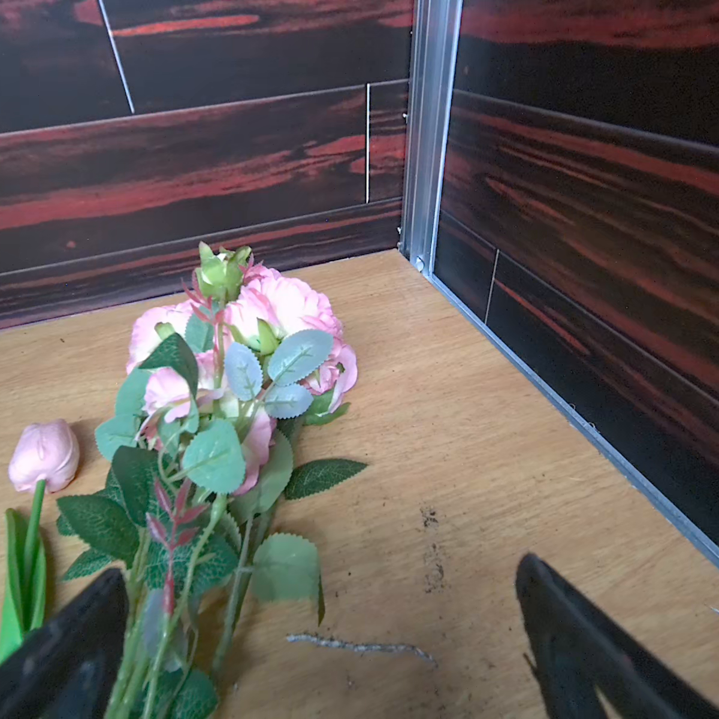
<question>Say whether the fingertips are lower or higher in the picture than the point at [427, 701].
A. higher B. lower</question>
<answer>A</answer>
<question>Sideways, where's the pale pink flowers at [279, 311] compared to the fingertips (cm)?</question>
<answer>2.0 centimeters left</answer>
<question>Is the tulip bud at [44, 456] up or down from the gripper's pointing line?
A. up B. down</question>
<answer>B</answer>
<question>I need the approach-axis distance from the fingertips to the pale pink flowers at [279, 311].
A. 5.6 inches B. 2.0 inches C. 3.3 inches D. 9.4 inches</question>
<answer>A</answer>
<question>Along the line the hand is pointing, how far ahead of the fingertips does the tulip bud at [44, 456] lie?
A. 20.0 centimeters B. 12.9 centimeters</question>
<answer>B</answer>
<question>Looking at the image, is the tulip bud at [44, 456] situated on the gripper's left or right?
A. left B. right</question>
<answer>A</answer>
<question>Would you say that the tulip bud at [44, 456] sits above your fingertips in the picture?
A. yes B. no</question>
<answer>A</answer>
